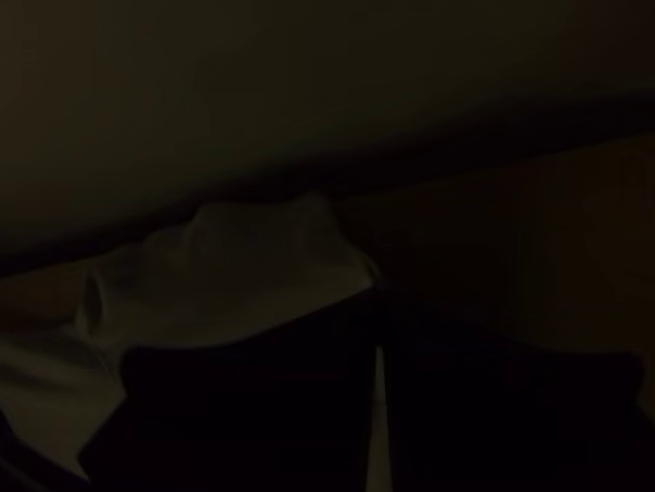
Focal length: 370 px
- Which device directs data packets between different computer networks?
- A router
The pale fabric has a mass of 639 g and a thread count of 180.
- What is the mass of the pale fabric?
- The mass of the pale fabric is 639 g.
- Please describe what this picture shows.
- The picture is a very dark view of a pale, rumpled cloth on a brown surface, with the black jaws of a gripper in the foreground and a large pale surface behind.
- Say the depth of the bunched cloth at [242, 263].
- 180 mm
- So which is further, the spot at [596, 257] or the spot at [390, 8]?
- the spot at [596, 257]
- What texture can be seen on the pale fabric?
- Soft folds and wrinkles
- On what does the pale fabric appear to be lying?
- On a brown surface
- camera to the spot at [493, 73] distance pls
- 166 mm
